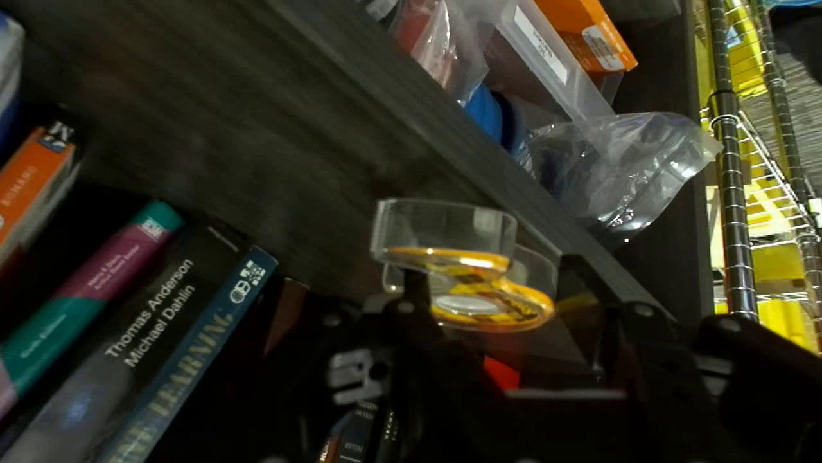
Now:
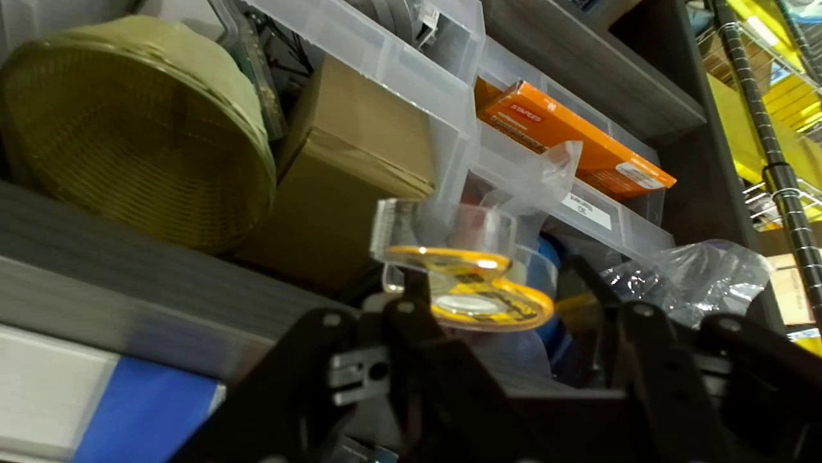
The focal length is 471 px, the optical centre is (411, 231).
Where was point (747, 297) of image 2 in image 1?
[684, 175]
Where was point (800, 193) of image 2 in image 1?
[738, 123]
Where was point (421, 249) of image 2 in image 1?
moved
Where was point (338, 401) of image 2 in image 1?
on the gripper
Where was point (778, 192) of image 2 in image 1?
[719, 117]
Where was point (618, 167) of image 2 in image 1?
[584, 32]
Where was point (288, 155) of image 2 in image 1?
out of view
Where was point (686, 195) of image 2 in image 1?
[642, 83]
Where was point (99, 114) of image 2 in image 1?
out of view
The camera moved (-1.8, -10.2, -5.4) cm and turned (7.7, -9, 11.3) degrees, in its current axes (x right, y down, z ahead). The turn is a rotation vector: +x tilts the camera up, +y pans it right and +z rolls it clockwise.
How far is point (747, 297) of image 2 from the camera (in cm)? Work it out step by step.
In image 1: (684, 175)
Lens distortion: small
Corrected for the turn = (684, 175) rotated by (-7.7, 9, -11.3) degrees = (776, 171)
Parallax in y = 171 − 297 = -126 px
Pixels from centre = 171 − 231 = -60 px
Depth = (focal length × move down − pixels from centre × move ahead) / parallax = (471 × (-10.2) − (-60) × (-5.4)) / (-126) = (-4804.2 − 324) / (-126) = -5128.2 / (-126) = 40.7 cm
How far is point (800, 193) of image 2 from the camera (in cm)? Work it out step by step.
In image 1: (738, 123)
Lens distortion: small
Corrected for the turn = (738, 123) rotated by (-7.7, 9, -11.3) degrees = (822, 103)
Parallax in y = 103 − 193 = -90 px
Pixels from centre = 103 − 231 = -128 px
Depth = (focal length × move down − pixels from centre × move ahead) / parallax = (471 × (-10.2) − (-128) × (-5.4)) / (-90) = (-4804.2 − 691.2) / (-90) = -5495.4 / (-90) = 61.1 cm
